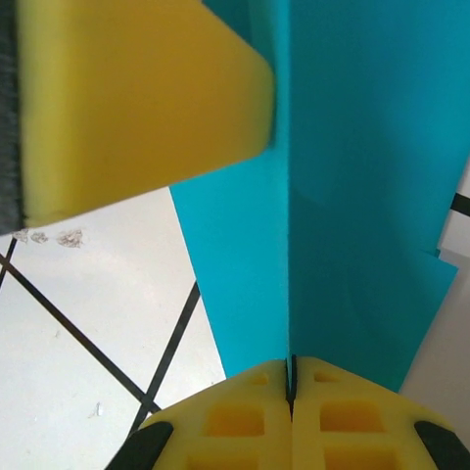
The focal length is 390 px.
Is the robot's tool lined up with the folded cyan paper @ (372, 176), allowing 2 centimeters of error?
No.
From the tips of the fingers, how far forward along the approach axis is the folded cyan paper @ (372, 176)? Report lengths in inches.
The fingertips would come level with the folded cyan paper @ (372, 176) after a forward move of 0.9 inches.
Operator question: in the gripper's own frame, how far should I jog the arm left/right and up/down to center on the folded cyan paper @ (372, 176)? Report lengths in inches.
Aligning the claw with the folded cyan paper @ (372, 176) in the end effector's frame takes 0.8 inches right and 1.7 inches up.
